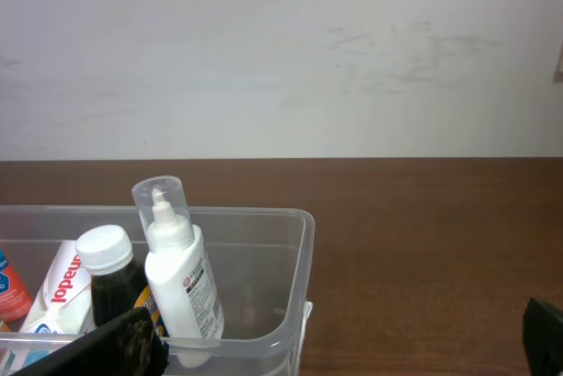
With respect to the TCP, which is closer, the lotion bottle @ [177, 264] or the container @ [257, 237]?
[A] the container [B] the lotion bottle
B

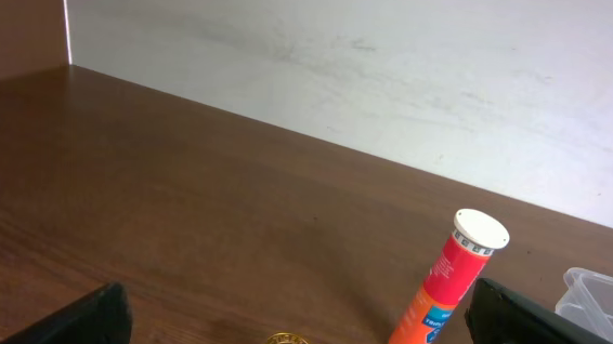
With respect to the TCP, which is closer, the white cap @ [481, 228] or the container @ [587, 304]?
[A] the container [B] the white cap
B

